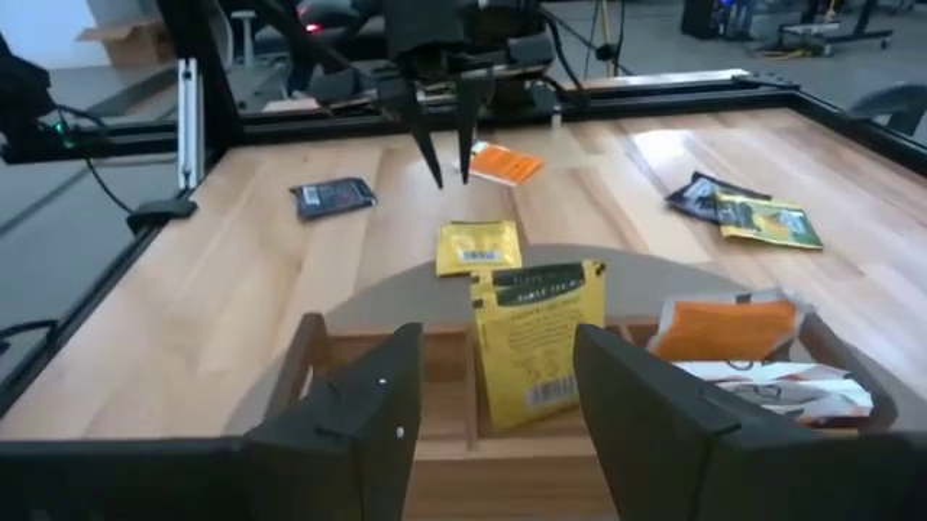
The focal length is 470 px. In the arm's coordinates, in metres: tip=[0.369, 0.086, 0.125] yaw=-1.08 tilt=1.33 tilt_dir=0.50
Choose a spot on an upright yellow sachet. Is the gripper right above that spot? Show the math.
Upright yellow sachet: pixel (536, 340)
Spot straight below the gripper: below the picture
Error right in the picture ≈ 0.021 m
Error up in the picture ≈ 0.083 m
Picture right, in the arm's axes = (cos(yaw), sin(yaw)) = (cos(-1.08), sin(-1.08)) = (0.471, -0.882)
Picture up, in the arm's axes = (-sin(yaw), cos(yaw)) = (0.882, 0.471)
Move = error right × picture right + error up × picture up = 0.021 × (0.471, -0.882) + 0.083 × (0.882, 0.471) = (0.083, 0.021) m
Goal = tip + move = (0.369, 0.086) + (0.083, 0.021) = (0.452, 0.107) m
Length of the move = √(0.083² + 0.021²) = 0.086 m
Lined up (within 0.02 m)? 0.086 ≥ 0.02, so no
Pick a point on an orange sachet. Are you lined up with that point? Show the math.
Orange sachet: pixel (507, 162)
Spot straight below the gripper: below the picture
Error right in the picture ≈ 0.034 m
Error up in the picture ≈ 0.392 m
Picture right, in the arm's axes = (cos(yaw), sin(yaw)) = (cos(-1.08), sin(-1.08)) = (0.471, -0.882)
Picture up, in the arm's axes = (-sin(yaw), cos(yaw)) = (0.882, 0.471)
Move = error right × picture right + error up × picture up = 0.034 × (0.471, -0.882) + 0.392 × (0.882, 0.471) = (0.362, 0.155) m
Goal = tip + move = (0.369, 0.086) + (0.362, 0.155) = (0.731, 0.241) m
Length of the move = √(0.362² + 0.155²) = 0.394 m
Lined up (within 0.02 m)? 0.394 ≥ 0.02, so no
